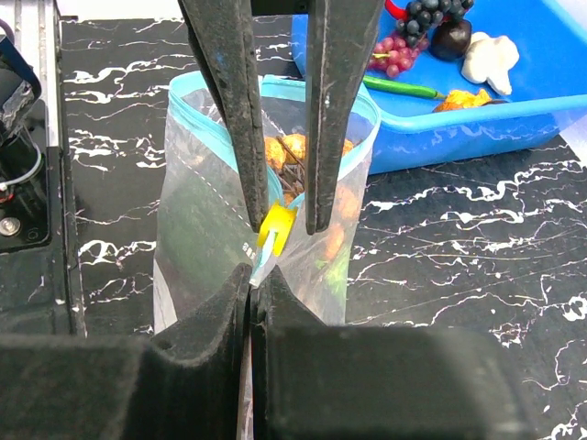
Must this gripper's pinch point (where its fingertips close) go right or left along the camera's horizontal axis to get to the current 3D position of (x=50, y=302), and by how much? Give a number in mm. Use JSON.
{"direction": "left", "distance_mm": 210}

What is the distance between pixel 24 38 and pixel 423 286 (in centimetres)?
60.2

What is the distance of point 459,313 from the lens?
436mm

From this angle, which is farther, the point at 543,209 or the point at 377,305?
the point at 543,209

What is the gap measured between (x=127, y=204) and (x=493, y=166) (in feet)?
1.599

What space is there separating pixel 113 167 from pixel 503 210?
1.604 feet

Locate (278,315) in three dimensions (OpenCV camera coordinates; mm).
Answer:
(-4, 22, 91)

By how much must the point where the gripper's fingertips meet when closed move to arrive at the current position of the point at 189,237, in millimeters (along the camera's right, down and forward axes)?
(-36, -10, 44)

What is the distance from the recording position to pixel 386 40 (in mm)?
594

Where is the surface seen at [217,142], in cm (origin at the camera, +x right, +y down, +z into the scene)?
(-3.2, -3.3, 16.8)

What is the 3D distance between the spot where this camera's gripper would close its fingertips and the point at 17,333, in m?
0.307

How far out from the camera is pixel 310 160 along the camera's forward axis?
11.2cm

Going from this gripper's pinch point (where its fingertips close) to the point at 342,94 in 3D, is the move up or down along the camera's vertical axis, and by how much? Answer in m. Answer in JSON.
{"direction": "up", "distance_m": 0.049}

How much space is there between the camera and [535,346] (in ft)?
1.428

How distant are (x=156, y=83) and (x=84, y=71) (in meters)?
0.093

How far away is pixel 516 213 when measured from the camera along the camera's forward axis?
0.532 metres

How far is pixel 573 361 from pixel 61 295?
0.530m

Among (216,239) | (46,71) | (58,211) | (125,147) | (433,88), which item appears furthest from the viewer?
(433,88)

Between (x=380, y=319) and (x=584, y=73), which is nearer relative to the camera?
(x=380, y=319)

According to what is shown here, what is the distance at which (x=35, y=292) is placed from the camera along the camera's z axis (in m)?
0.357

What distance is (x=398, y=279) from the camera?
44.3 cm

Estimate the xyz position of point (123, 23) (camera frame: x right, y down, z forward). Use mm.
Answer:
(-249, -288, 569)

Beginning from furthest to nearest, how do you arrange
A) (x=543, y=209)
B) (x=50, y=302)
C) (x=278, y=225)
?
(x=543, y=209)
(x=50, y=302)
(x=278, y=225)

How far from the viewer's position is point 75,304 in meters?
0.358

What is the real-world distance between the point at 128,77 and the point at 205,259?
1.401ft

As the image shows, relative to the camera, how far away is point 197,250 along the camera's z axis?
0.625ft
